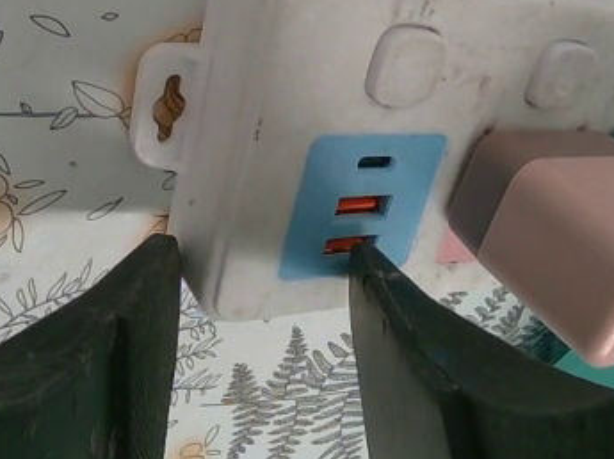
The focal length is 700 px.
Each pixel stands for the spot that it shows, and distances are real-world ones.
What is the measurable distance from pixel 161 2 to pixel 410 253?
77 mm

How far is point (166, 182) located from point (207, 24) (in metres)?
0.039

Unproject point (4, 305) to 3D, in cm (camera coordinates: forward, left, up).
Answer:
(15.4, 6.8, -1.7)

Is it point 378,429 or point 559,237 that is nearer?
point 378,429

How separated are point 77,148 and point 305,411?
0.124 metres

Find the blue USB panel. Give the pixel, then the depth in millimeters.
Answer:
(371, 203), 148 millimeters

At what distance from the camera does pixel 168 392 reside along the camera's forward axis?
12.4 cm

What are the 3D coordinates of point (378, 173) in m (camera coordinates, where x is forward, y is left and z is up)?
(0.142, -0.014, 0.011)

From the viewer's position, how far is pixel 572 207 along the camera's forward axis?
131 millimetres

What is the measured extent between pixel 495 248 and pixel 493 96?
0.031 m

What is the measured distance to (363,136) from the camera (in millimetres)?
134

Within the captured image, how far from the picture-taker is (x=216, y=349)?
0.194 meters

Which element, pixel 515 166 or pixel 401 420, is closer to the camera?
pixel 401 420

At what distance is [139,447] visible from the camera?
0.099 m

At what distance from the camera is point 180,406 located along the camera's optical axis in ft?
0.656

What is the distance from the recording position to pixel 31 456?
55 mm

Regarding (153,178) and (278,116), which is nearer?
(278,116)

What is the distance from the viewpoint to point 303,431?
23.4cm
